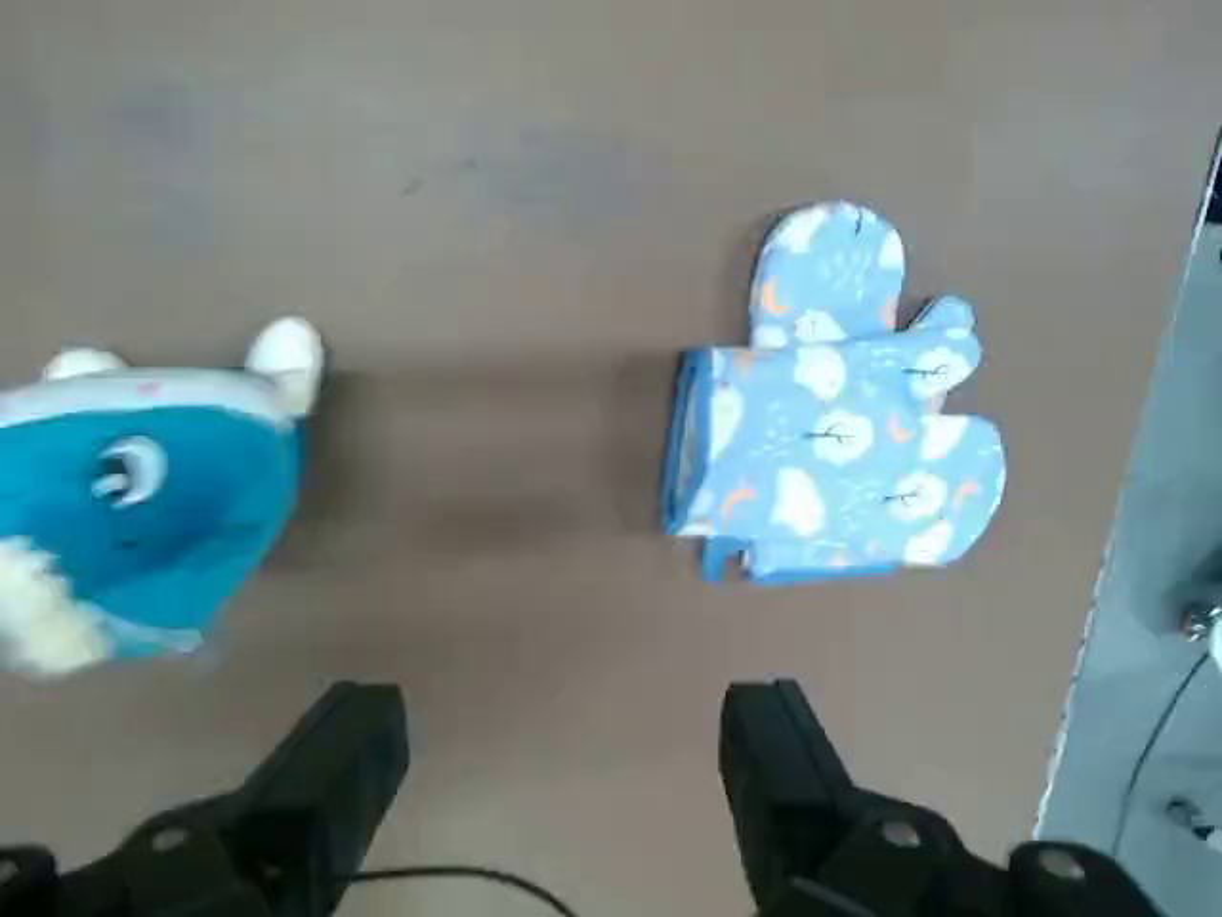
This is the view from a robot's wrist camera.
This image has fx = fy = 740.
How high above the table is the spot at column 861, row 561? The spot at column 861, row 561 is 0.7 in above the table.
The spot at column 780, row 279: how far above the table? Measured up from the table, the spot at column 780, row 279 is at 0.8 in.
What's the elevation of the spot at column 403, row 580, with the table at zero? The spot at column 403, row 580 is 0.0 in above the table.
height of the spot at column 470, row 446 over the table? The spot at column 470, row 446 is 0.0 in above the table.
